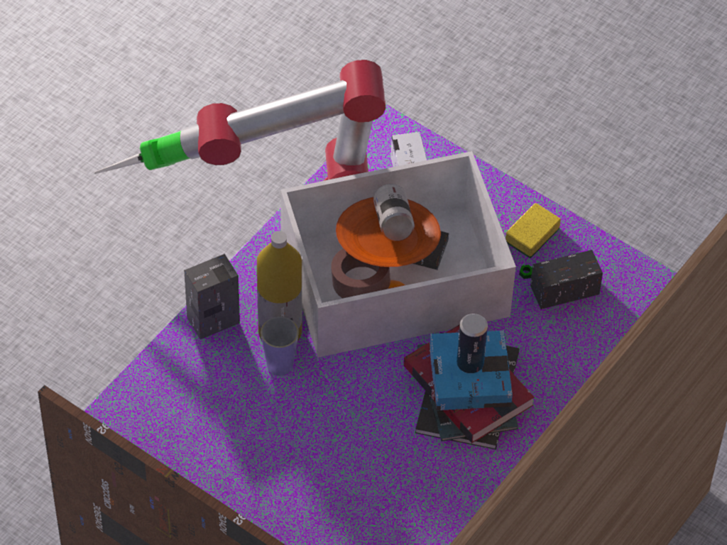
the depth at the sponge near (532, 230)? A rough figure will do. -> 5.2 m.
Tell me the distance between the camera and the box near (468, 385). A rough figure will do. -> 4.9 m.
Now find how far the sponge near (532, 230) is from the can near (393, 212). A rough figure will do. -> 0.4 m.
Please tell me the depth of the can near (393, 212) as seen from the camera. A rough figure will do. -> 5.0 m.
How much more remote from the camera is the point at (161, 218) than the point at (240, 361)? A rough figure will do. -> 1.1 m.
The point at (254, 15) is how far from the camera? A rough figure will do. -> 6.5 m.
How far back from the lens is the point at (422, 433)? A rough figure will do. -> 5.0 m.
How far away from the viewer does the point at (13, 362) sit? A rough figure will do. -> 5.9 m.
